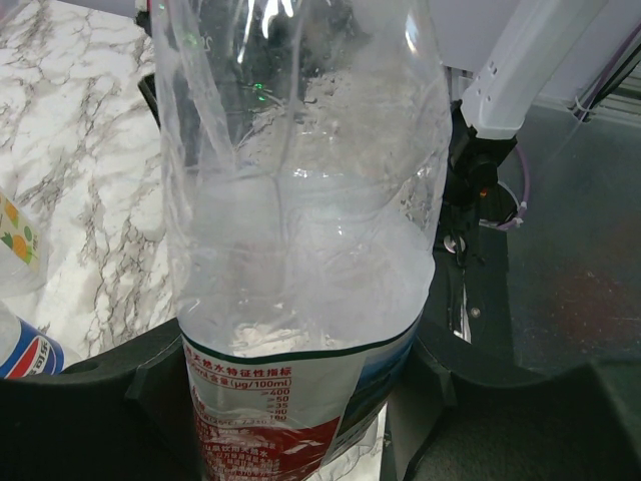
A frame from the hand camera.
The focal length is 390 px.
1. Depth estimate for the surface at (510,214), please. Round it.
58 cm
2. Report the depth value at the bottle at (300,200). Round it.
8 cm
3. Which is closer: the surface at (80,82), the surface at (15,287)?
the surface at (15,287)
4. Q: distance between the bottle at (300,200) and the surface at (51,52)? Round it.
77 cm
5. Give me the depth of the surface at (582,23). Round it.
34 cm
